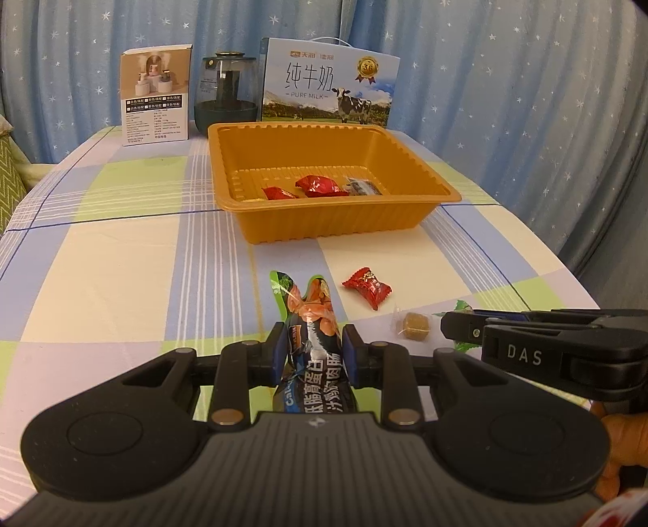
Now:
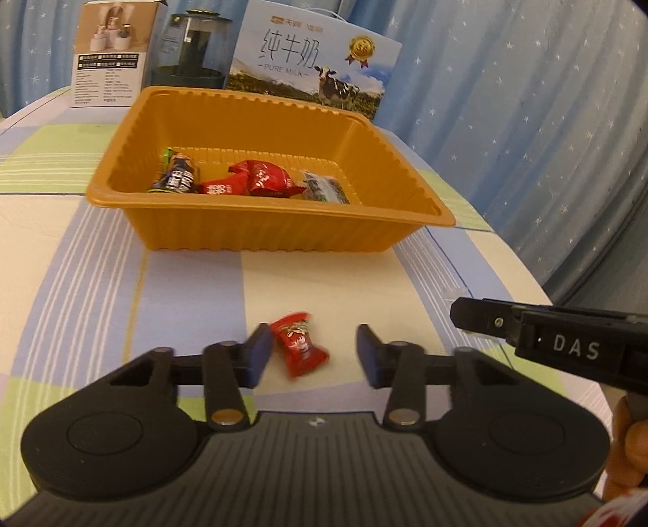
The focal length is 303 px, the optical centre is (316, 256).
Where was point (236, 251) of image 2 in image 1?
[313, 238]
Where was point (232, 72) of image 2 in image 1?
[265, 102]
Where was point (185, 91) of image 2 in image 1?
[243, 125]
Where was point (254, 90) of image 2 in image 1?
[285, 115]
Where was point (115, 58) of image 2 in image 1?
[161, 100]
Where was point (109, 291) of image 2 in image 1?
[232, 273]
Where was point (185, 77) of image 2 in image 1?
[226, 111]
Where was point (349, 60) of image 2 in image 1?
[359, 79]
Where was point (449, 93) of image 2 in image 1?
[446, 90]
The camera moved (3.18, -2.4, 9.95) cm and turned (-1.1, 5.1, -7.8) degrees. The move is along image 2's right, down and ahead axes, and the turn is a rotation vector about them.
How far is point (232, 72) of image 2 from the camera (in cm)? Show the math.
In image 1: (265, 102)
Lens distortion: too large to triangulate
Depth ≈ 39.9 cm
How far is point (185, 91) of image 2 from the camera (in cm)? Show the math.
In image 1: (243, 125)
Lens distortion: too large to triangulate
Depth ≈ 26.6 cm
